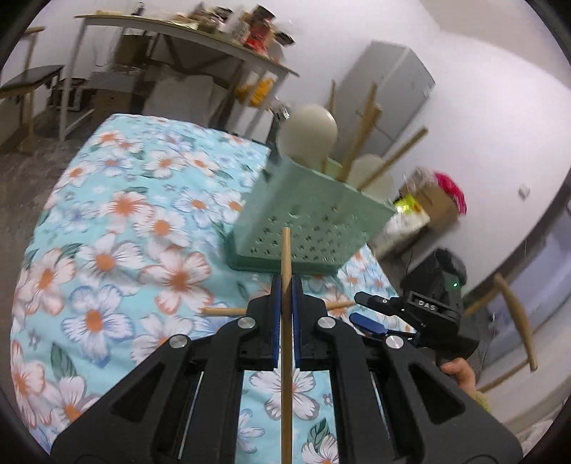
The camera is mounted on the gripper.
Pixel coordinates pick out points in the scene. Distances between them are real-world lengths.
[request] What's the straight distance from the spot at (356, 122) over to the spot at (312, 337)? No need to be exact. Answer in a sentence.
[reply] The direct distance between the spot at (356, 122) and the spot at (312, 337) works out to 212 centimeters.
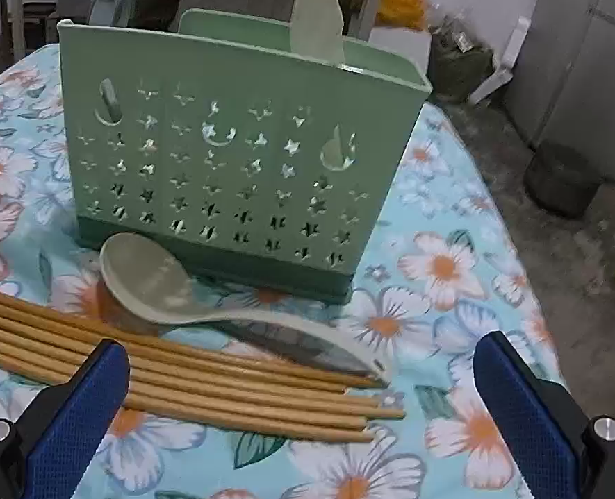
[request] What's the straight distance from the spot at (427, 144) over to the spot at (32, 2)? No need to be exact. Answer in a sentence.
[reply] The direct distance between the spot at (427, 144) and the spot at (32, 2) works out to 215 centimeters.
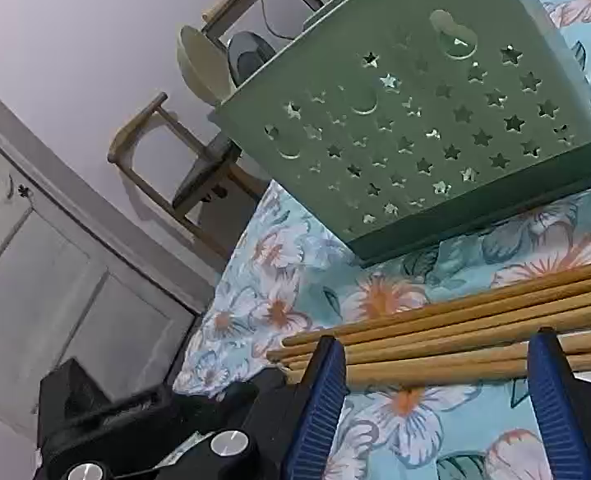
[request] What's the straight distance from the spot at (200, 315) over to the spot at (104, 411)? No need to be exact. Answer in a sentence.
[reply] The direct distance between the spot at (200, 315) and the spot at (104, 411) works out to 189 centimeters.
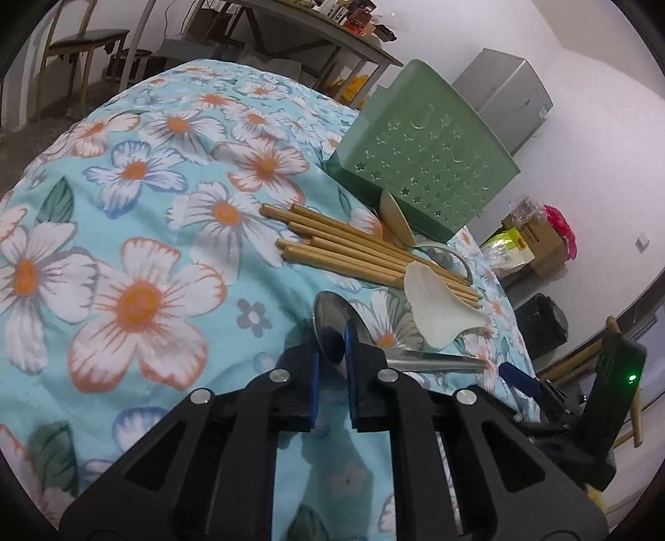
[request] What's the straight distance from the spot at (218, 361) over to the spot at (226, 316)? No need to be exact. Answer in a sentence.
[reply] The direct distance between the spot at (218, 361) and the spot at (226, 316) works out to 2 centimeters.
